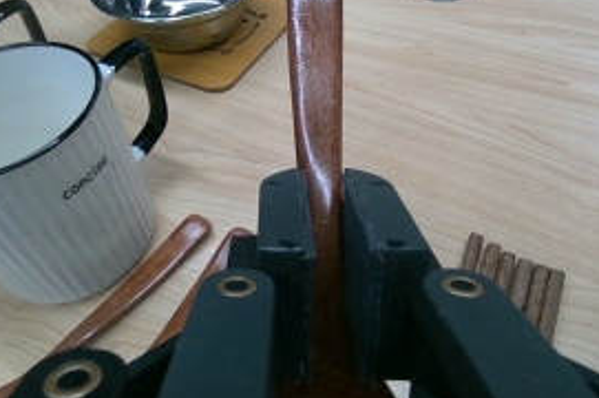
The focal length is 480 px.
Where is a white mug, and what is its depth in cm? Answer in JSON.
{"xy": [1, 140], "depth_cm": 23.7}
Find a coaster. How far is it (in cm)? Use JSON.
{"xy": [208, 69], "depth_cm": 35.2}
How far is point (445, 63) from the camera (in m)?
0.345
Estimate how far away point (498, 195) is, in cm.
26.5
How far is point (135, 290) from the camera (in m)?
0.234
